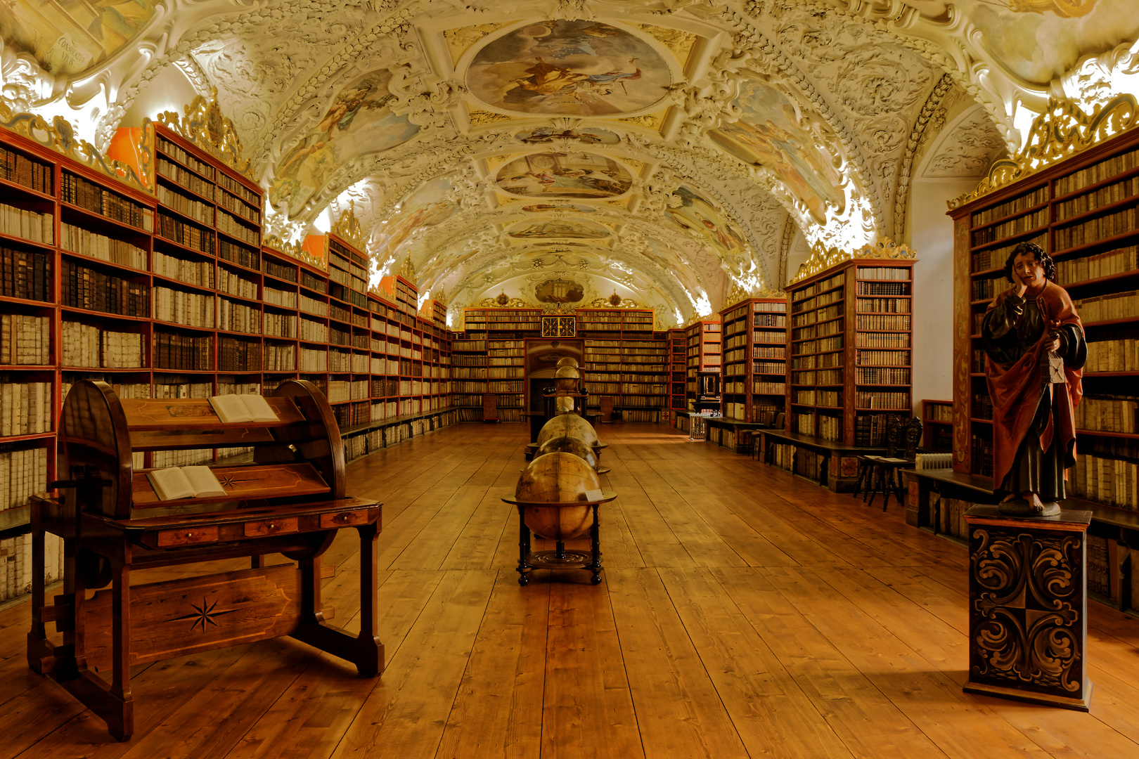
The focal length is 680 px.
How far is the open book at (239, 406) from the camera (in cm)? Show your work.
Opposite edges: (207, 398), (278, 419)
Physical size ≈ 37.9 cm
Apparent size = √((278 - 207)² + (419 - 398)²) = 74 px
Distance = focal length × physical size / apparent size = 680 × 37.9 / 74 = 348.3 cm
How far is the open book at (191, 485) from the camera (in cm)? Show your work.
Opposite edges: (152, 485), (218, 480)
Physical size ≈ 31.0 cm
Apparent size = √((218 - 152)² + (485 - 480)²) = 66 px
Distance = focal length × physical size / apparent size = 680 × 31.0 / 66 = 319.4 cm
